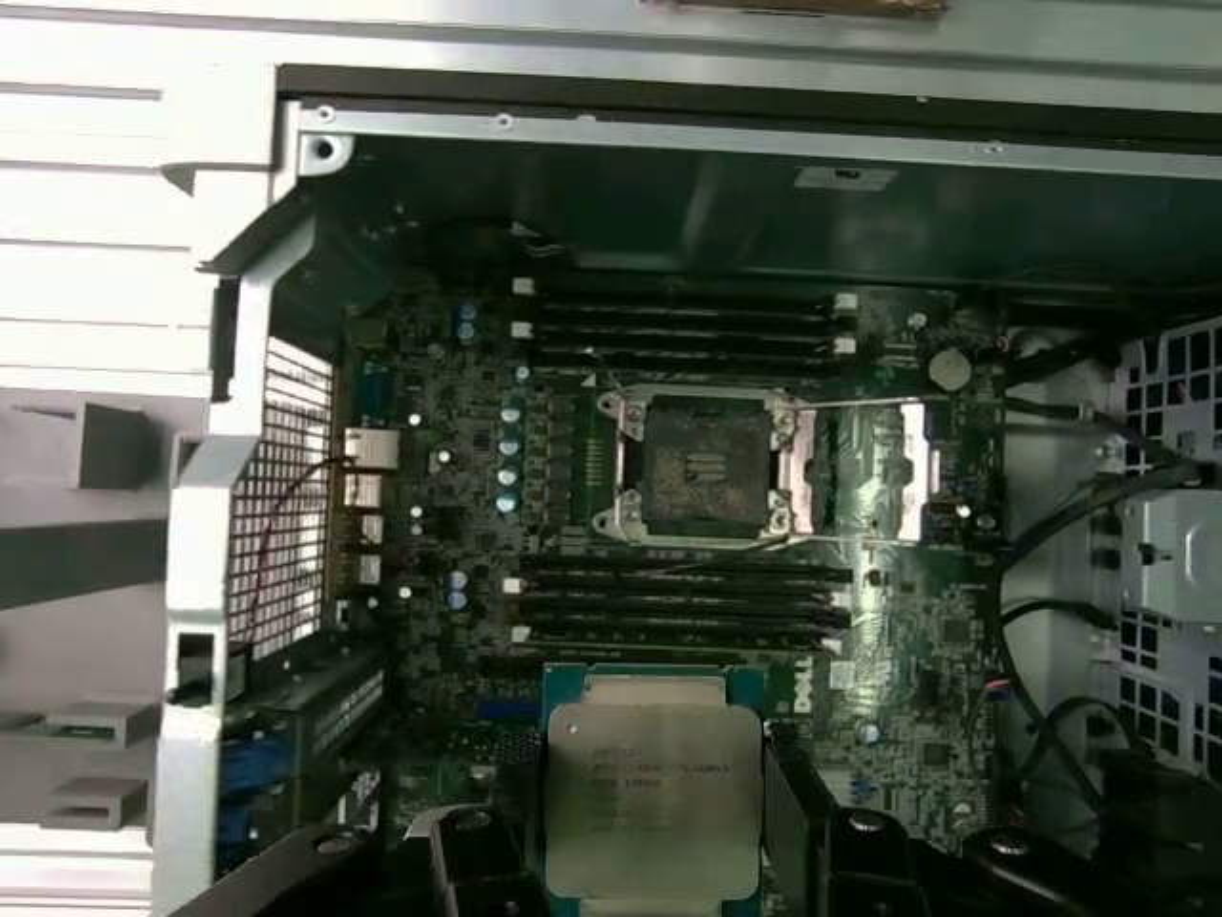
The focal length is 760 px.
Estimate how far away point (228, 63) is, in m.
0.21
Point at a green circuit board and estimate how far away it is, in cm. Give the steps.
Pixel: (524, 562)
Edge pixels: (383, 552), (986, 568)
Span in the image = sqrt((986 - 383)^2 + (568 - 552)^2) = 603 px
True span ≈ 28.3 cm
Distance from the camera = focal length * true span / span in the image = 760 * 28.3 / 603 = 35.7 cm
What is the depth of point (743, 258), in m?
0.34
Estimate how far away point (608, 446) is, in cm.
35.6
